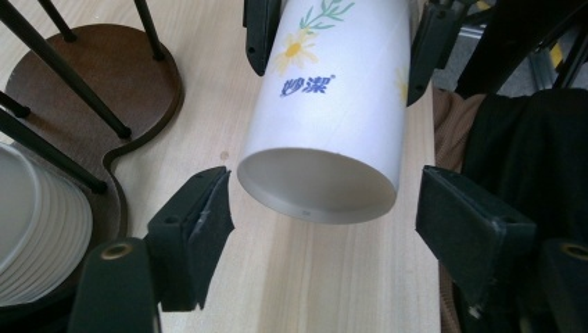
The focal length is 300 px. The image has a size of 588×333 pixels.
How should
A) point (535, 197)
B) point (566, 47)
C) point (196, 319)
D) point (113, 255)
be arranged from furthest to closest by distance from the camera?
point (566, 47)
point (535, 197)
point (196, 319)
point (113, 255)

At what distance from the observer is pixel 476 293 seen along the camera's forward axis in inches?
2.87

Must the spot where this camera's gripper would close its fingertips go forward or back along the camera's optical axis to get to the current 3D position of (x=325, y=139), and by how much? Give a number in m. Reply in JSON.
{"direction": "back", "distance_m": 0.032}

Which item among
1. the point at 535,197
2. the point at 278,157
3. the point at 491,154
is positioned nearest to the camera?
the point at 278,157

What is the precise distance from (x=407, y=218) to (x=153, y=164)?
0.172 meters

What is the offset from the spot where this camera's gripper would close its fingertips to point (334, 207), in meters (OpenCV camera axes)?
(0.006, 0.008, 0.000)

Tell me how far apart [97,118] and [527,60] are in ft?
5.075

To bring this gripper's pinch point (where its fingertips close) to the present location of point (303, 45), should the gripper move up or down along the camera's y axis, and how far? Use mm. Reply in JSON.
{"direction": "up", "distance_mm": 46}

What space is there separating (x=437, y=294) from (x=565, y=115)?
0.219m

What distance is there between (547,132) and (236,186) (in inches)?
11.02

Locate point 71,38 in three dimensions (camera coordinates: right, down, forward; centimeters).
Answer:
(-15.7, -9.1, 21.0)

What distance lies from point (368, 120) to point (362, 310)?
0.445 ft

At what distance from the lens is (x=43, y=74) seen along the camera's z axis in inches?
7.88

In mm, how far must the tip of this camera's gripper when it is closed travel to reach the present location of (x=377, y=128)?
35

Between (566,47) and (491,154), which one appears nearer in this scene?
(491,154)

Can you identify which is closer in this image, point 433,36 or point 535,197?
point 433,36

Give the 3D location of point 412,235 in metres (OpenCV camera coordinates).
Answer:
(0.078, 0.045, 0.198)

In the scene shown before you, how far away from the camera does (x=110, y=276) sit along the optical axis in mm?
56

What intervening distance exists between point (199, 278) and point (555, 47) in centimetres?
170.3

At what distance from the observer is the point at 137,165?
0.195 meters

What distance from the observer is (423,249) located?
0.639ft

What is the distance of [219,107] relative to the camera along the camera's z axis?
21.9cm

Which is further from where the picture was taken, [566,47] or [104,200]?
[566,47]

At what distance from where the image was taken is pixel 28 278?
0.134 m

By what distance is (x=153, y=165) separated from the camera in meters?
0.197

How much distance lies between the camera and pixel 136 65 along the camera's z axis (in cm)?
21.2

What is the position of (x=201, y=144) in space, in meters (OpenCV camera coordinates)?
(-0.063, -0.015, 0.206)
